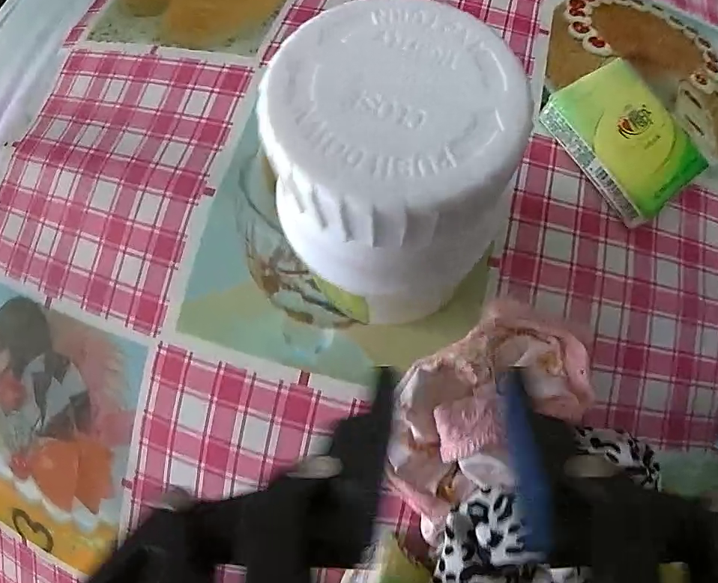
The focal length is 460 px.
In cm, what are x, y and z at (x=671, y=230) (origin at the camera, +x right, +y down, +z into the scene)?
(13.2, -2.5, 16.2)

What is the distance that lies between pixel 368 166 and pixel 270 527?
6.0 cm

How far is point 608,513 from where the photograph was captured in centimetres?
6.0

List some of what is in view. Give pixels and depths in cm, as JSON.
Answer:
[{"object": "green tissue pack", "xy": [628, 139], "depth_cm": 14.7}, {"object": "white bottle", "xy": [391, 153], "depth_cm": 7.0}, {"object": "leopard-print scrunchie", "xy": [492, 557], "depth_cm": 10.4}]

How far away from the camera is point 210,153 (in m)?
0.18

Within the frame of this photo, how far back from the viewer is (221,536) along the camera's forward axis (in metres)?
0.07

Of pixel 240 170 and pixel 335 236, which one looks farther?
pixel 240 170

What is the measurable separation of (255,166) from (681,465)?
0.21 metres

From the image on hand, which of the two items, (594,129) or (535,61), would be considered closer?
(594,129)

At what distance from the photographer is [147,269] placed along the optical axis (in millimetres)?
171

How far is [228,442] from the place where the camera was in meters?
0.16

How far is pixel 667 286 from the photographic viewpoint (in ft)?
0.52

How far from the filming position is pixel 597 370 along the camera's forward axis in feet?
0.51

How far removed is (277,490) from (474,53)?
8.7cm

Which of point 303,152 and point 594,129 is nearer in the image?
point 303,152

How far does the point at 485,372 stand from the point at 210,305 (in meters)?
0.10

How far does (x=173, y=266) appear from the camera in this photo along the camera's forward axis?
17.1 cm

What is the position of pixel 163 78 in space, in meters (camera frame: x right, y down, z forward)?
(-0.097, -0.096, 0.186)
